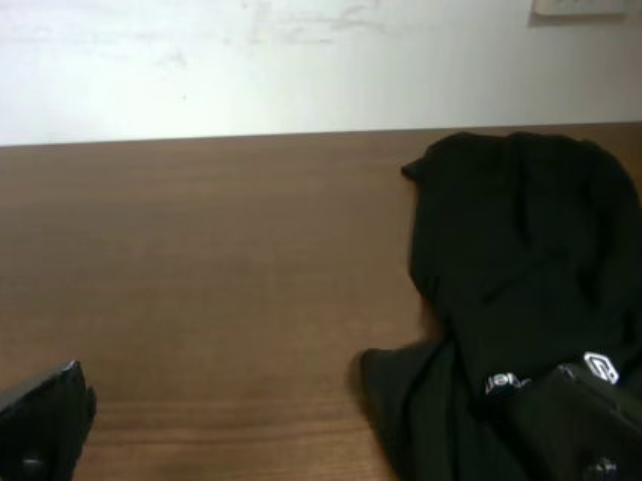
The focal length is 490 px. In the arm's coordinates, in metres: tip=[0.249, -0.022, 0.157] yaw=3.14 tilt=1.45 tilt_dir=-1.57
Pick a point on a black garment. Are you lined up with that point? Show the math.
Black garment: pixel (549, 272)
Spot straight below the gripper: below the image
Offset right in the image ≈ 0.173 m
Offset up in the image ≈ 0.225 m
Image right, in the arm's axes = (cos(yaw), sin(yaw)) = (cos(3.14), sin(3.14)) = (-1.000, 0.002)
Image up, in the arm's axes = (-sin(yaw), cos(yaw)) = (-0.002, -1.000)
Move = offset right × image right + offset up × image up = 0.173 × (-1.000, 0.002) + 0.225 × (-0.002, -1.000) = (-0.173, -0.225) m
New position = tip + move = (0.249, -0.022) + (-0.173, -0.225) = (0.076, -0.247) m
Length of the move = √((-0.173)² + (-0.225)²) = 0.284 m
Lined up (within 0.02 m)? 0.284 ≥ 0.02, so no
